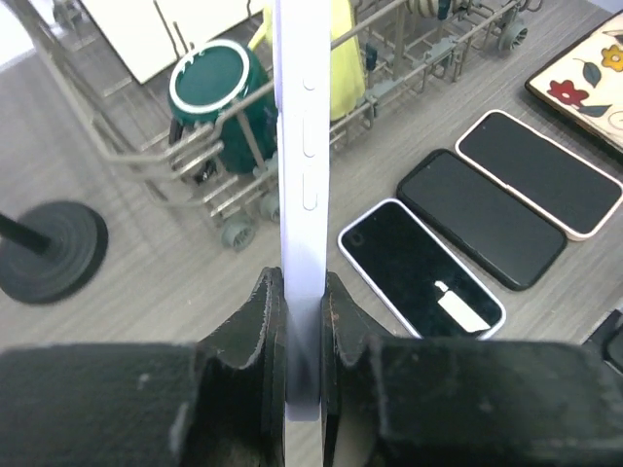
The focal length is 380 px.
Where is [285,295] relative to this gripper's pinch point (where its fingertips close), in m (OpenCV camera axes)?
(-0.004, -0.001, -0.040)

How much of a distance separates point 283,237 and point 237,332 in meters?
0.030

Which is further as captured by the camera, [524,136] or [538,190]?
[524,136]

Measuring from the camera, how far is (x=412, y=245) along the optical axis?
349 mm

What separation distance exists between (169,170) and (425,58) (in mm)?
250

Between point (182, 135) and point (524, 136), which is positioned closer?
point (182, 135)

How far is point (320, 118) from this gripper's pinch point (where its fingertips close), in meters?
0.072

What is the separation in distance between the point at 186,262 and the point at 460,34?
1.349 ft

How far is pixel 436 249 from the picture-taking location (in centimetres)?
34.5

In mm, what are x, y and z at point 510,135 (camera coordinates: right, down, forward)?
(202, -102, 386)

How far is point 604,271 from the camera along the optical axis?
1.093 ft

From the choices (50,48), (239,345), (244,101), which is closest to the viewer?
(239,345)

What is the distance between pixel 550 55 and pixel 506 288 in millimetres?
294

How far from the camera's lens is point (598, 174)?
36.0 cm

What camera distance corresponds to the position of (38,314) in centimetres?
36.6

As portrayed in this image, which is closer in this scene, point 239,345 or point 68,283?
point 239,345

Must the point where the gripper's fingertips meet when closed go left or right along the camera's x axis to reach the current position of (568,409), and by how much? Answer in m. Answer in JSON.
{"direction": "right", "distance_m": 0.024}

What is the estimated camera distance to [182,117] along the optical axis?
29.6cm

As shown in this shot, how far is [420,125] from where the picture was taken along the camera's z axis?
414 millimetres

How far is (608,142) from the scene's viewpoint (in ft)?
1.203

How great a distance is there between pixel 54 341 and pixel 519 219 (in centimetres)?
44.6

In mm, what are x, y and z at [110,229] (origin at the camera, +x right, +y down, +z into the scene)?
(-211, -7, 398)

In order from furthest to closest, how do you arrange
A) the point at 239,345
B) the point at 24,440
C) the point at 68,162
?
the point at 68,162 → the point at 239,345 → the point at 24,440

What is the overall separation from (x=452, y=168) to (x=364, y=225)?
4.18 inches

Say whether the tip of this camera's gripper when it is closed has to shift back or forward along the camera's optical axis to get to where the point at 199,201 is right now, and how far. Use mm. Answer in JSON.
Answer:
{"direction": "forward", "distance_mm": 138}

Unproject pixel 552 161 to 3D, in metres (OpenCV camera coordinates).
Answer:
(0.234, -0.072, 0.369)

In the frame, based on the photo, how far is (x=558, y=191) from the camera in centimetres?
35.7
